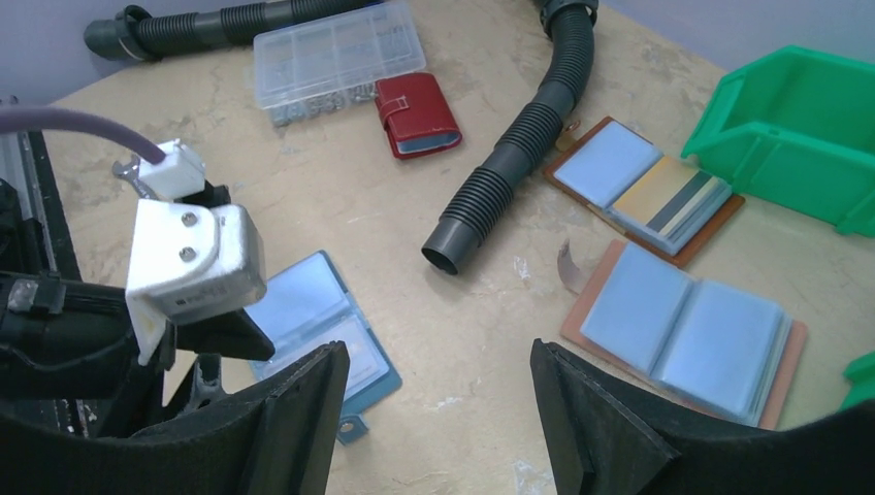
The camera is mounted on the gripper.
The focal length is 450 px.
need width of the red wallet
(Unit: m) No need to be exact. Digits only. 0.07
